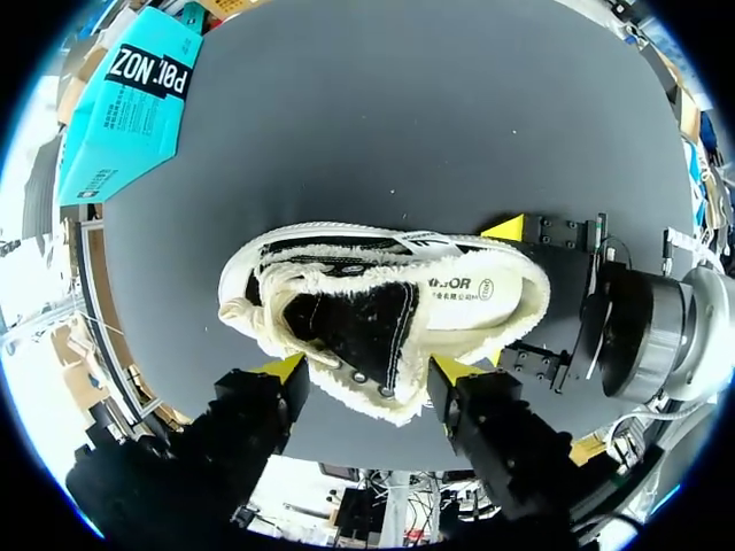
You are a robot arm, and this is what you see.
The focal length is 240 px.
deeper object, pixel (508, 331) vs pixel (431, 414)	pixel (431, 414)
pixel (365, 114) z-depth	18 centimetres
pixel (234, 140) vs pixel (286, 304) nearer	pixel (286, 304)
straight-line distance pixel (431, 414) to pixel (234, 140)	36 centimetres
